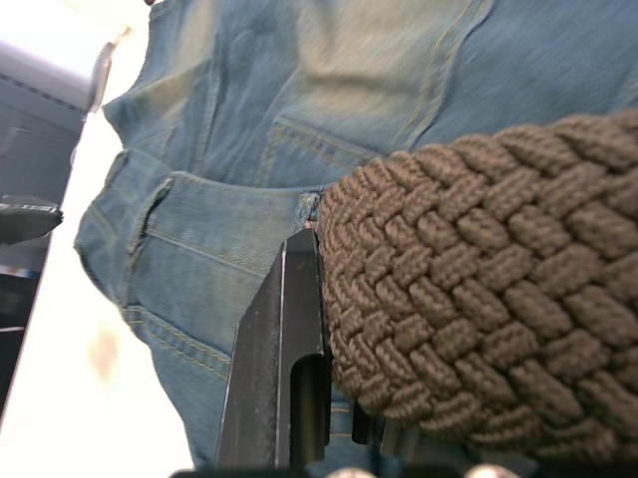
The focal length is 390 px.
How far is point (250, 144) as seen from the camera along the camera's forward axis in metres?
0.210

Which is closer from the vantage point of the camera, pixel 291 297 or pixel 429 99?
pixel 291 297

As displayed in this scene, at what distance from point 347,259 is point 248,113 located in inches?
7.09

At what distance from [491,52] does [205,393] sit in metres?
0.188

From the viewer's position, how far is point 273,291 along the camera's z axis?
71 millimetres

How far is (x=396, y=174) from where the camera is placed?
65 mm

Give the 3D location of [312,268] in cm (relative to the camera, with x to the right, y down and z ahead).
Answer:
(-0.1, 0.6, 7.2)

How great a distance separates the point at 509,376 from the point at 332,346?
0.027 m

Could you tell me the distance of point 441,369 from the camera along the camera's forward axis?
5.6 cm

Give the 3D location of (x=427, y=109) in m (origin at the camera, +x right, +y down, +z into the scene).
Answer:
(0.041, -0.049, 0.150)

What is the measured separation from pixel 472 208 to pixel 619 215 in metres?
0.019

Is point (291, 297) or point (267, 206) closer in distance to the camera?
point (291, 297)

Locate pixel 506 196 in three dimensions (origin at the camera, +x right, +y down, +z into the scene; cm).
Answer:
(2.8, -0.6, 5.8)

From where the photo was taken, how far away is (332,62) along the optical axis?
194 millimetres

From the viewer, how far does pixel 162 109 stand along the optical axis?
1.036 feet

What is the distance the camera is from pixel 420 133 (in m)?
0.145

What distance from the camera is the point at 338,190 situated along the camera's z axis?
2.98 inches

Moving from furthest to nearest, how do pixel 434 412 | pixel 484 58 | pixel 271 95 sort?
pixel 271 95 → pixel 484 58 → pixel 434 412

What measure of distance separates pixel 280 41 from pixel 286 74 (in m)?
0.026

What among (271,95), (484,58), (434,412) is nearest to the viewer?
(434,412)

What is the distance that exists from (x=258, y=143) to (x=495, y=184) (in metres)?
0.163

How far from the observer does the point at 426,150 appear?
6.4cm
